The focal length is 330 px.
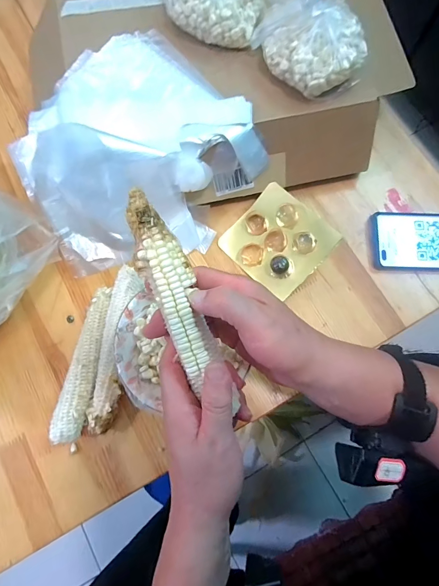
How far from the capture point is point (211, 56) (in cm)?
40.1

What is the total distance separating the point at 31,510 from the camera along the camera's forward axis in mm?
378

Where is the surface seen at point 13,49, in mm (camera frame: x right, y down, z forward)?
(-323, -381, 513)

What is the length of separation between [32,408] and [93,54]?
433mm

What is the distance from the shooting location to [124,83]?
1.263 ft

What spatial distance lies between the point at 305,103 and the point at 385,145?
15.9 centimetres

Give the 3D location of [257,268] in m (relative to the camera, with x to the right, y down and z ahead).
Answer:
(0.048, -0.031, 0.421)

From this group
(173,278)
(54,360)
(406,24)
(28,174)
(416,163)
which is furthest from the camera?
(406,24)

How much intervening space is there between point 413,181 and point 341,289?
0.601ft

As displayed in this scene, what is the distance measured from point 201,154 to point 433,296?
0.339 meters

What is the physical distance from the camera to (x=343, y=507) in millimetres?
834

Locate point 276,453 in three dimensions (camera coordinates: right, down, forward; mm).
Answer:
(146, 407, 833)

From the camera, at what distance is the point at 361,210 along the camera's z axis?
17.58 inches

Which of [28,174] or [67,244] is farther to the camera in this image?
[67,244]

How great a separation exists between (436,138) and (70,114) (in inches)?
46.96

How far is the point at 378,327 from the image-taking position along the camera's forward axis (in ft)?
1.343

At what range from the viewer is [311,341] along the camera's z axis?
0.857ft

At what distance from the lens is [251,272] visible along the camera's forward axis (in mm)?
422

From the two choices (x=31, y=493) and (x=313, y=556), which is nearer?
(x=31, y=493)

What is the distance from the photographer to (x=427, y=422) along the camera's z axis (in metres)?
0.256

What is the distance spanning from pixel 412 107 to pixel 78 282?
3.963 feet

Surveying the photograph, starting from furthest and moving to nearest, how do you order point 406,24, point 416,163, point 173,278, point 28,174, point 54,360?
point 406,24, point 416,163, point 54,360, point 28,174, point 173,278

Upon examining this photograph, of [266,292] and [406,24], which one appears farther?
[406,24]
